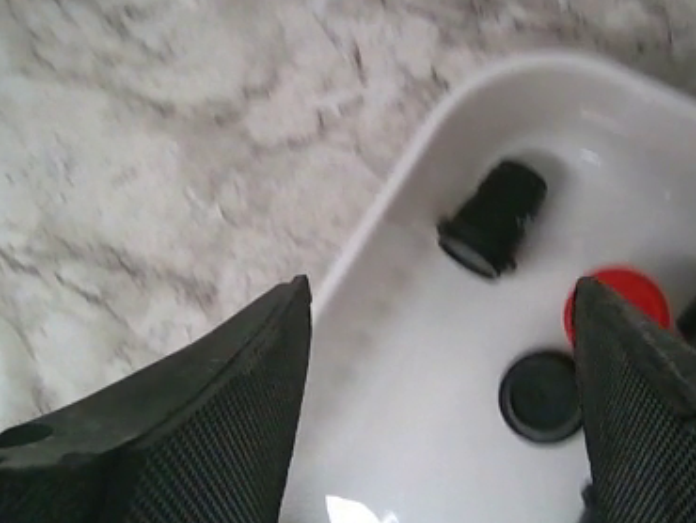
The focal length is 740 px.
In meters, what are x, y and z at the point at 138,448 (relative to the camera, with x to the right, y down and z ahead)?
(-0.019, 0.017, 0.073)

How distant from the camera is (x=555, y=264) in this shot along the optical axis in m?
0.294

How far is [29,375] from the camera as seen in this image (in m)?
0.373

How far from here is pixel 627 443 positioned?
101 mm

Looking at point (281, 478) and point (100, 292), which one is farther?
point (100, 292)

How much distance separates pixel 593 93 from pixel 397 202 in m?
0.081

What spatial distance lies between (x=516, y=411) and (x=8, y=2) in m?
0.343

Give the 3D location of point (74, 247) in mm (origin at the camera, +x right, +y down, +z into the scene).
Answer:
(-130, -7, 375)

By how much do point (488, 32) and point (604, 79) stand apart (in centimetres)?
9.4

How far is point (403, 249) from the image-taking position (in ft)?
0.956

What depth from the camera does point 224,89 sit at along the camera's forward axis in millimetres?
360

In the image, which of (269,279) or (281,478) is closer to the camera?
(281,478)

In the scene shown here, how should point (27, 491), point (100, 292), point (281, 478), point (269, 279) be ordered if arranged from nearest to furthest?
point (27, 491) < point (281, 478) < point (269, 279) < point (100, 292)

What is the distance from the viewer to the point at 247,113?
35.4 cm

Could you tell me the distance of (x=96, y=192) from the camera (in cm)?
37.5

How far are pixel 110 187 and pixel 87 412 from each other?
0.990 ft

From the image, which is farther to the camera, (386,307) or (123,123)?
(123,123)

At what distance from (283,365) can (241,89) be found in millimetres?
253

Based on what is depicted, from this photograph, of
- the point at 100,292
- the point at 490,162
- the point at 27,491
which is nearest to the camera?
the point at 27,491

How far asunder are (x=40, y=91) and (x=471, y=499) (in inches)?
11.50

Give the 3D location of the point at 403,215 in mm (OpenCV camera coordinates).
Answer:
(21, -17, 274)

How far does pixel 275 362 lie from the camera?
0.396ft

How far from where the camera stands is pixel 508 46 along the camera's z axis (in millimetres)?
316
